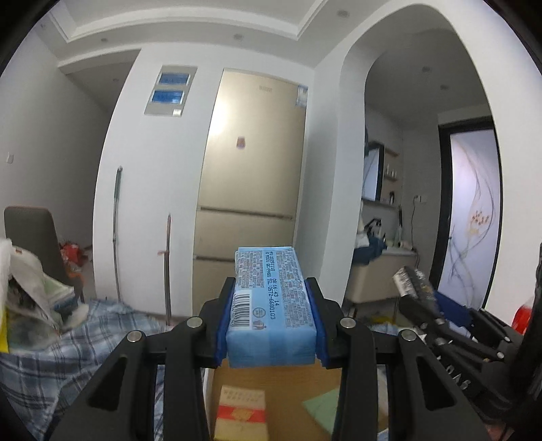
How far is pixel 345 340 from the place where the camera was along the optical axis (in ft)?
0.23

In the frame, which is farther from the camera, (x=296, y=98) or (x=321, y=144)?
(x=321, y=144)

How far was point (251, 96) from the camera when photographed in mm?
985

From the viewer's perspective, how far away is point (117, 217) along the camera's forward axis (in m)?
1.28

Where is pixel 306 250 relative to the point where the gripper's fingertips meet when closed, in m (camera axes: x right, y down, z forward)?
(0.260, 0.130, 1.412)

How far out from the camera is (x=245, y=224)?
41.65 inches

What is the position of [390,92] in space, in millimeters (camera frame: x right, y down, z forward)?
(1172, -1334, 1468)

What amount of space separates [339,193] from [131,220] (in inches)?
59.50

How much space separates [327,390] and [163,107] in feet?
6.08

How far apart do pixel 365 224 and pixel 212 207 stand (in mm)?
1476

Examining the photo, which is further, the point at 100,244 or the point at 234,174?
the point at 100,244

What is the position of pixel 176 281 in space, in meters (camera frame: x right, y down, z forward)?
(-0.733, 0.402, 1.454)

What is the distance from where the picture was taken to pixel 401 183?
1976 mm

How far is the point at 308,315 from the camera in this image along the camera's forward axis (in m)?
0.09

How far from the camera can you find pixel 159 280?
142.2 cm

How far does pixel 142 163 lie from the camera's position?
1302 mm

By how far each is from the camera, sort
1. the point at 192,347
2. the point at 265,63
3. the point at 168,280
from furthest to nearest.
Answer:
the point at 265,63
the point at 168,280
the point at 192,347

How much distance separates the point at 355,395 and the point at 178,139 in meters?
1.67

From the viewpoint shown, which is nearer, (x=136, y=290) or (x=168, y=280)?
(x=168, y=280)

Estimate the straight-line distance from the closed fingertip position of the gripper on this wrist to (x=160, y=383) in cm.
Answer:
17.9

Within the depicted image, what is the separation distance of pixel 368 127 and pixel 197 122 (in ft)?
5.39

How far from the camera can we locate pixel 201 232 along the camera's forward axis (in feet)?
3.29

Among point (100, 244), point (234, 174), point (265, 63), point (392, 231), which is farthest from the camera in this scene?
point (392, 231)

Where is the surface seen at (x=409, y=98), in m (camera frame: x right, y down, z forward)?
(1.391, -1.308, 1.444)

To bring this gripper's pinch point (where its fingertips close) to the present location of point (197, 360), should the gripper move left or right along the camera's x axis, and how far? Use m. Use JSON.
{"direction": "left", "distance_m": 0.027}

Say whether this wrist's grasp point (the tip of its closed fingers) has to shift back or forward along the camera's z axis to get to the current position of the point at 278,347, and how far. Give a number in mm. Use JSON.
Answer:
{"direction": "back", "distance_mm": 51}

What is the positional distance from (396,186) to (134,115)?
2626 mm
